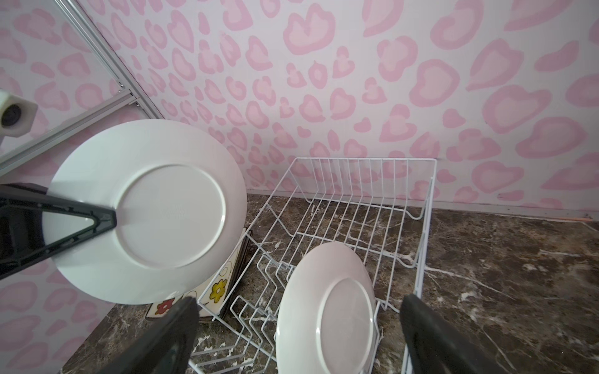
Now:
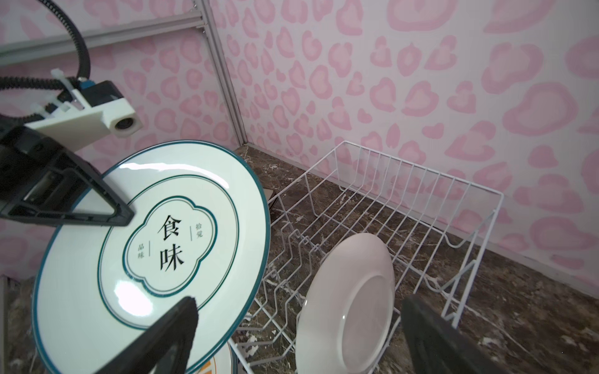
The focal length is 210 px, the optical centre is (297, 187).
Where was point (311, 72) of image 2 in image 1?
[244, 109]
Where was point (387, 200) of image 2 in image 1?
[350, 196]
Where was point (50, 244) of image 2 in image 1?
moved
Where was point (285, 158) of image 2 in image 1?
[253, 189]
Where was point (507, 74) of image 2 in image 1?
[396, 63]
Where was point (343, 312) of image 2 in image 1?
[316, 325]
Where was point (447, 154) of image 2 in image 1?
[381, 140]
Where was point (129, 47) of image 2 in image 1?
[67, 146]
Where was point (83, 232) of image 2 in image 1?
moved
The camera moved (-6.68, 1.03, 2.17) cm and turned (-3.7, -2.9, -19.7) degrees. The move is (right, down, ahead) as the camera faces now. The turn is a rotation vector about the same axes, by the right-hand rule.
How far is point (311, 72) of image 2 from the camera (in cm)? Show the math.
Match in image 1: (244, 109)
Lens distortion: small, but non-square pixels can throw off triangulation
Depth by eye ≈ 52.1 cm
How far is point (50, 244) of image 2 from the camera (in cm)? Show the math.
Match in image 1: it moved, so can't triangulate
Depth by eye ≈ 18.6 cm
